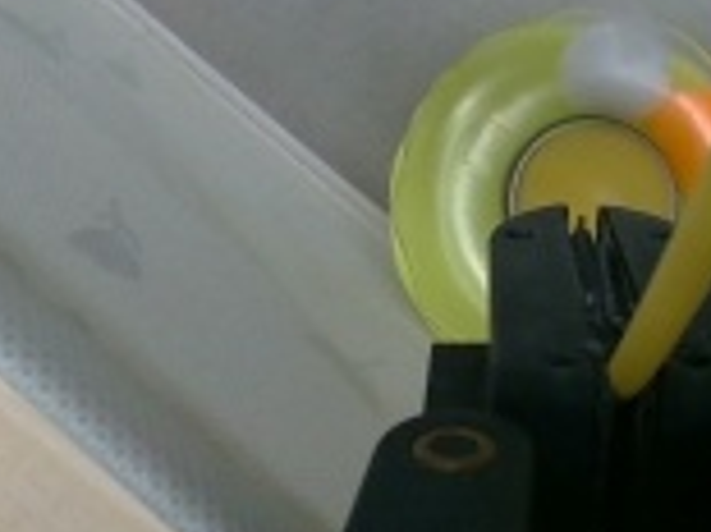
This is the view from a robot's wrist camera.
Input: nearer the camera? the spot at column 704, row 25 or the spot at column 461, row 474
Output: the spot at column 461, row 474
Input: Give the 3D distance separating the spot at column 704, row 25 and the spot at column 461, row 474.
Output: ~0.213m
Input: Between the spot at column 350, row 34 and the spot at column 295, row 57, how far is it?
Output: ~0.016m
